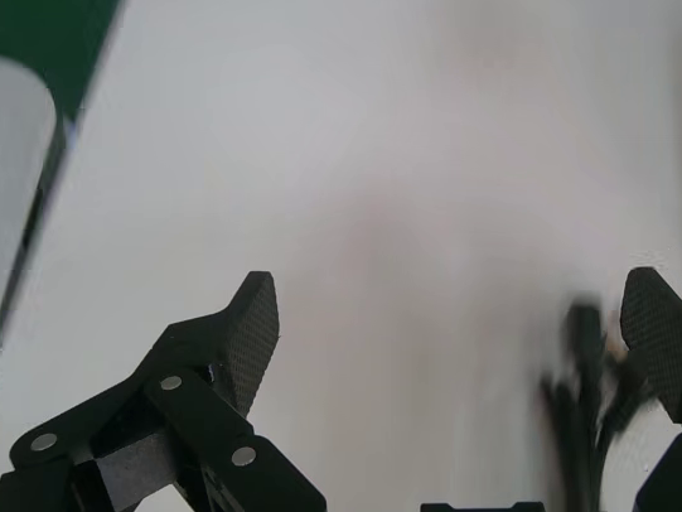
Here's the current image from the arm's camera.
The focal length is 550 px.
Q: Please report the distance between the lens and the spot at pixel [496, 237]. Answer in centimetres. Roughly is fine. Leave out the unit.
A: 33
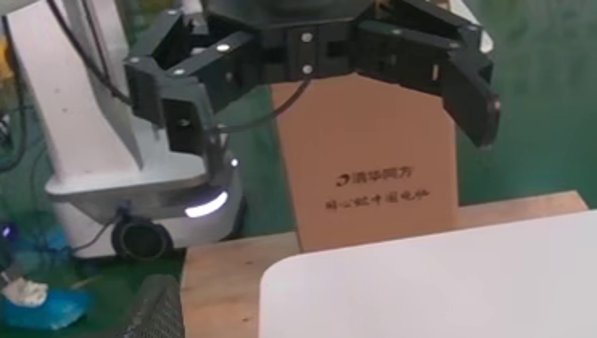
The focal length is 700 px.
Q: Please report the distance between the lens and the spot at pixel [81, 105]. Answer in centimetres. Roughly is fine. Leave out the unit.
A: 219
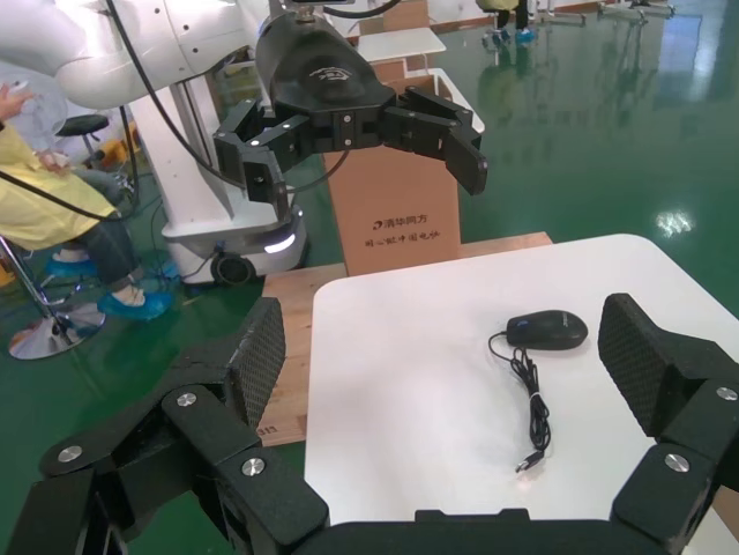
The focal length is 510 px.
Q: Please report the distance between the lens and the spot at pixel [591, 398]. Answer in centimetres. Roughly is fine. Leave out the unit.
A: 58
